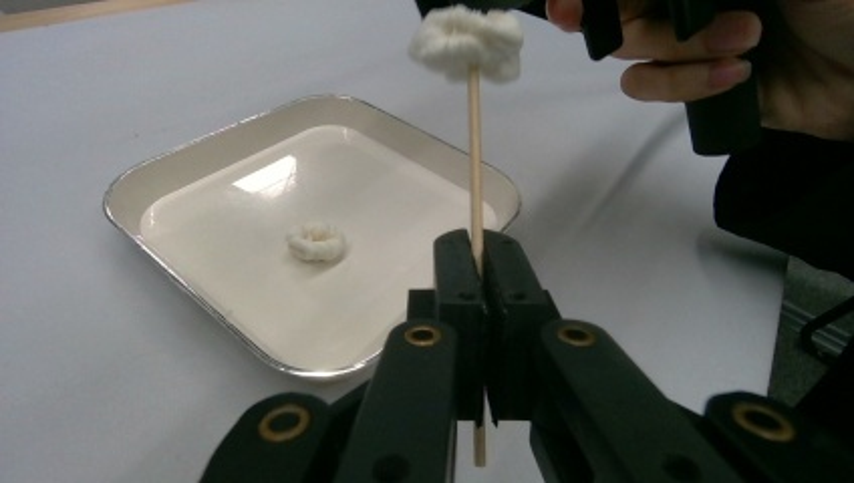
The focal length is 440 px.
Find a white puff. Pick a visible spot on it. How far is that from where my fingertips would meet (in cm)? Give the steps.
Where the fingertips would meet: at (464, 270), depth ≈ 11.4 cm
White puff: at (315, 238), depth ≈ 19.3 cm
Forward = object depth - fingertip depth = 19.3 - 11.4 = 7.9 cm
Right of the fingertips ≈ -5.9 cm
Down from the fingertips ≈ -0.9 cm
Straight-line distance = sqrt(forward^2 + right^2 + down^2) = sqrt(7.9^2 + (-5.9)^2 + (-0.9)^2) = 9.9 cm
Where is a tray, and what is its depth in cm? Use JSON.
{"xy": [325, 162], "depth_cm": 24.8}
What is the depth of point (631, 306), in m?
0.20
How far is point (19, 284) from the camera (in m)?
0.17
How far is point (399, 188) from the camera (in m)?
0.24
